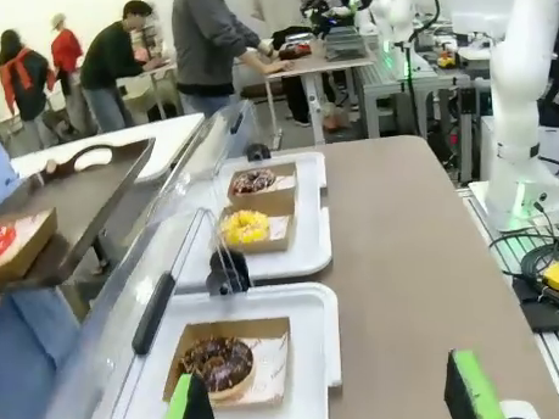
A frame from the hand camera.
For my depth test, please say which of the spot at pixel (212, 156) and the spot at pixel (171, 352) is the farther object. The spot at pixel (212, 156)
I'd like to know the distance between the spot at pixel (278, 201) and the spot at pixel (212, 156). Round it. 0.22 metres
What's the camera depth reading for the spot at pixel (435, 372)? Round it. 0.47 metres
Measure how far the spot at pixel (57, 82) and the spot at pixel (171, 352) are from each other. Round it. 4.49 metres
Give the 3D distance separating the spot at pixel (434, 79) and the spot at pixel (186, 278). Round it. 1.93 metres
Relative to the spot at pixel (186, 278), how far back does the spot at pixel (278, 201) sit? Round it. 0.17 metres
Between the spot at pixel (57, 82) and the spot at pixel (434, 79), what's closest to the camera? The spot at pixel (434, 79)
